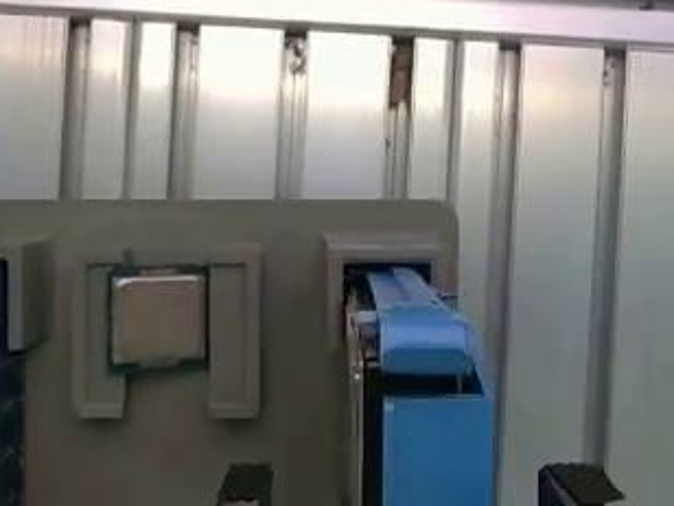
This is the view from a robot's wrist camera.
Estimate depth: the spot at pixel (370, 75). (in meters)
That's 0.319 m.

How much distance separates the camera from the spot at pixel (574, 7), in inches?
The spot at pixel (574, 7) sits about 12.5 in away.

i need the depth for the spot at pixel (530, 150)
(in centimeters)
Around 32.2 cm.

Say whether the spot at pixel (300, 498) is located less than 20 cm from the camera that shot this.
No

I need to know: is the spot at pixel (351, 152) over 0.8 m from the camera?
No

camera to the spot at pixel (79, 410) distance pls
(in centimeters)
About 30.8 cm from the camera.

